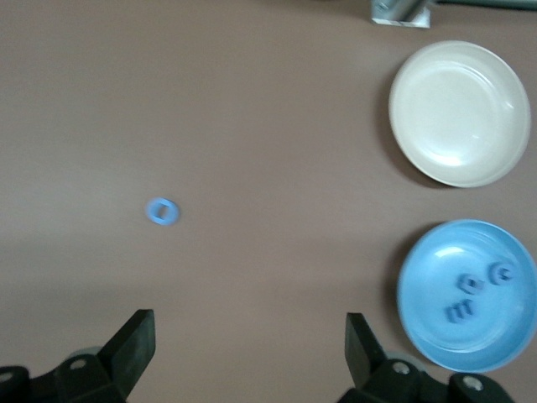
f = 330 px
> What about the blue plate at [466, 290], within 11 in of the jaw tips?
Nope.
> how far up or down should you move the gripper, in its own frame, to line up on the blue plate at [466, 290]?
Down 3.0 in.
